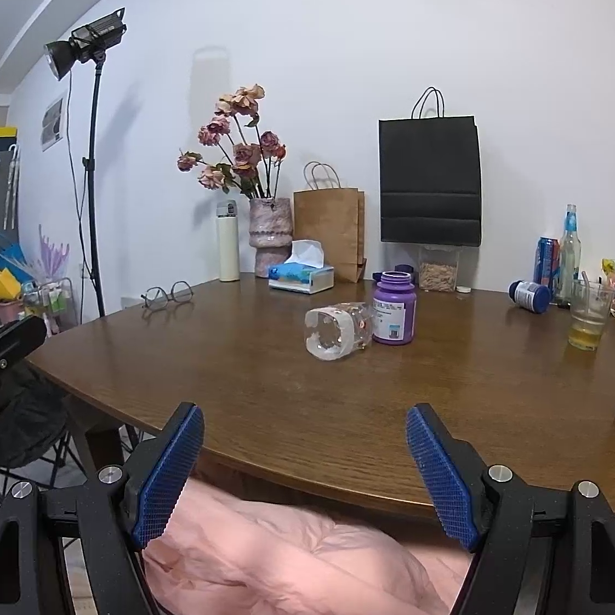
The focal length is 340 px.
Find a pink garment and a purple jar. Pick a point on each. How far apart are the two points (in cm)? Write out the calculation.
Pink garment: pixel (281, 580), depth ≈ 17.1 cm
Purple jar: pixel (393, 296), depth ≈ 46.6 cm
Difference in the image plane ≈ 24.7 cm
Depth difference = 46.6 - 17.1 = 29.5 cm
Straight-line distance = sqrt(difference in the image plane^2 + depth difference^2) = sqrt(24.7^2 + 29.5^2) = 38.5 cm
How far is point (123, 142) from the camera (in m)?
1.270
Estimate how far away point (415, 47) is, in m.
0.731
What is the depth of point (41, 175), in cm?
166.0
